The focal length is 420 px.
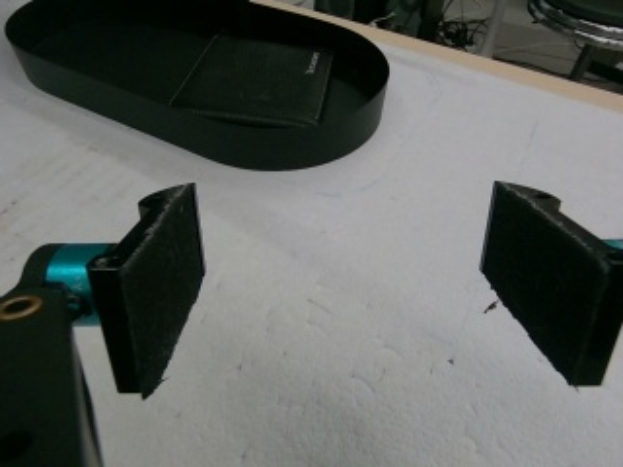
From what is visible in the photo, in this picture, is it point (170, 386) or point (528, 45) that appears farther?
point (528, 45)

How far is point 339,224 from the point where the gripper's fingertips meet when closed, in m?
0.113

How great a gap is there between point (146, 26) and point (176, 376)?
33.5 centimetres

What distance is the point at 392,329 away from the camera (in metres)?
0.183

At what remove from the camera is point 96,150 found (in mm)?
258

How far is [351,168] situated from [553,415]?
0.525 ft

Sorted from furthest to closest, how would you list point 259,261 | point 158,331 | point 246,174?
point 246,174 > point 259,261 > point 158,331

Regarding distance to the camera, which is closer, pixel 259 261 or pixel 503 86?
pixel 259 261

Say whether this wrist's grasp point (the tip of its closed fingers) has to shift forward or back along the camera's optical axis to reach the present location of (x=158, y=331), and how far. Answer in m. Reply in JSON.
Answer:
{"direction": "back", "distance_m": 0.027}

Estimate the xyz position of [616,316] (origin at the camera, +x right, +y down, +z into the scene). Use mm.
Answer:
(52, 14, 73)

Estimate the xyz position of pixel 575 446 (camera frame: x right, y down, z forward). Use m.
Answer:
(0.096, 0.078, 0.154)

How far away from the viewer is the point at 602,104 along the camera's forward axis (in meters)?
0.329

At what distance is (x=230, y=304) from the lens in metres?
0.189

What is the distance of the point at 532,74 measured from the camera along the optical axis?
36.7 cm

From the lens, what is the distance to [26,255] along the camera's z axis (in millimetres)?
202

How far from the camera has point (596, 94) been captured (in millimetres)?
344

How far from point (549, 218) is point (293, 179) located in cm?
17.5

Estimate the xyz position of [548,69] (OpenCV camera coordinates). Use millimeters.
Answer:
(967, -673, 1724)

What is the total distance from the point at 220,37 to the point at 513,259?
307 mm

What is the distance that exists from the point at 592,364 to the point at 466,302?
120mm

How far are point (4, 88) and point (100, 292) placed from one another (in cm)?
31.7

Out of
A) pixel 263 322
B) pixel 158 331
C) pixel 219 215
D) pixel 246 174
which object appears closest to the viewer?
pixel 158 331

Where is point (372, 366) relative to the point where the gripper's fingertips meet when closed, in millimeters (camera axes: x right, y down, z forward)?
(17, 48, 59)

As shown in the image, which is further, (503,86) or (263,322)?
(503,86)

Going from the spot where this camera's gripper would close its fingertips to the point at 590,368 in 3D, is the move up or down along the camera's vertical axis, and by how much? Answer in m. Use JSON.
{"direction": "down", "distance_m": 0.018}

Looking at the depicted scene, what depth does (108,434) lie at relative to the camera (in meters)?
0.150

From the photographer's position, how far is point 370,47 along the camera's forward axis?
304 mm
